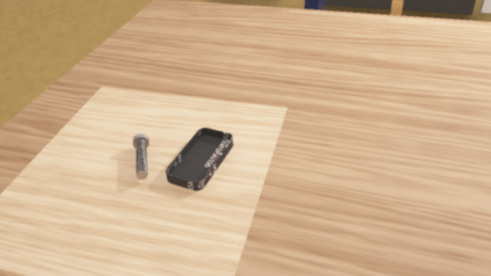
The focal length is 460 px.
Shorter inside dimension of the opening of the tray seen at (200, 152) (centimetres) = 5.3
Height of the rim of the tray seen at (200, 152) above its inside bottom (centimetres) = 1.3
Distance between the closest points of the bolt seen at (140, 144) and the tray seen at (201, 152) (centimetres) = 2.5
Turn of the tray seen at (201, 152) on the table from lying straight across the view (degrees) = 67
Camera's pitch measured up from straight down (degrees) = 52
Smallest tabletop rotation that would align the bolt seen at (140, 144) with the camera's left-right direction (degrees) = 78
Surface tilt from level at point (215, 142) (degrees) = 1
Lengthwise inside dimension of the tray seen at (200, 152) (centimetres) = 10.9
